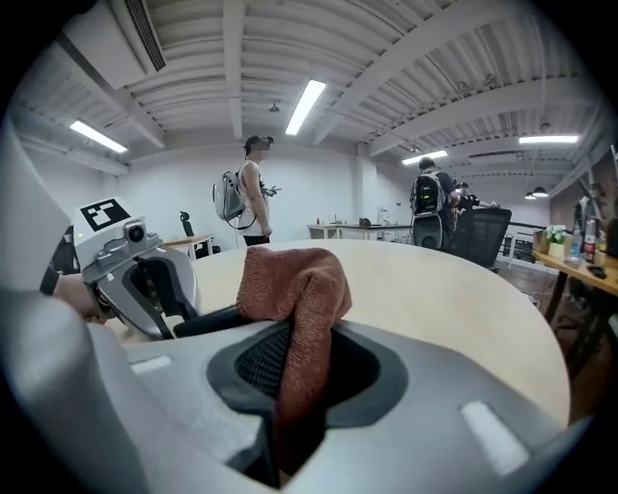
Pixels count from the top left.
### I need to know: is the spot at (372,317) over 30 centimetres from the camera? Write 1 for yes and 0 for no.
0

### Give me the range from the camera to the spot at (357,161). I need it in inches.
Around 144.3 inches.

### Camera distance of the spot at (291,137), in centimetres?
Around 300.8 centimetres.

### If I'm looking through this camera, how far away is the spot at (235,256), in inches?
Around 22.4 inches.

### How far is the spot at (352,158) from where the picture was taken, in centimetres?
Around 368.2 centimetres.

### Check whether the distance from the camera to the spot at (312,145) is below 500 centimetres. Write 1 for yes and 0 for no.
1

